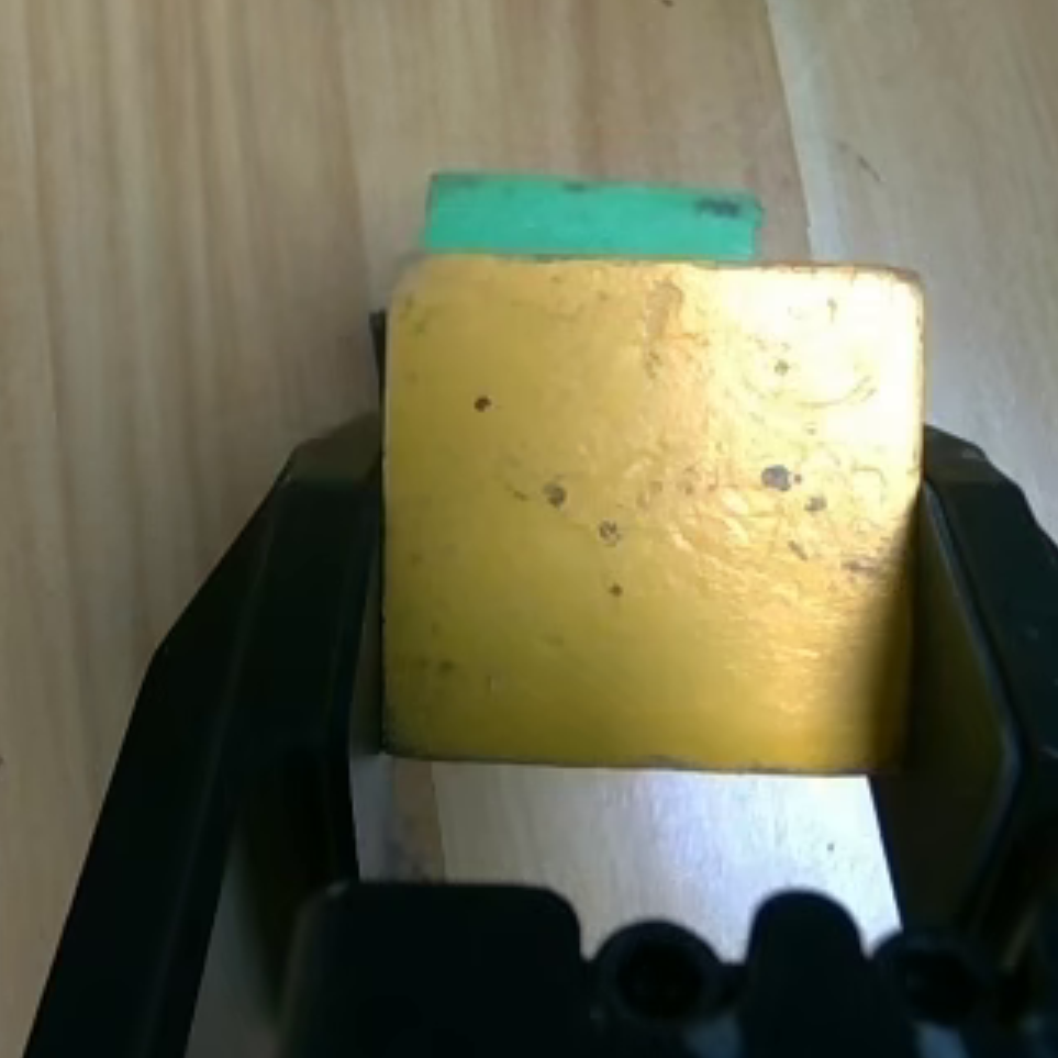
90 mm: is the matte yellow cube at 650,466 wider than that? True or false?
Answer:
false
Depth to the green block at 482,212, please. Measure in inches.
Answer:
about 5.8 in
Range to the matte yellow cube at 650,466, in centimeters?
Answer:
about 9.9 cm
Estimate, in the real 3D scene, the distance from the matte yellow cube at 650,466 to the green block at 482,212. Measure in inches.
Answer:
about 2.2 in
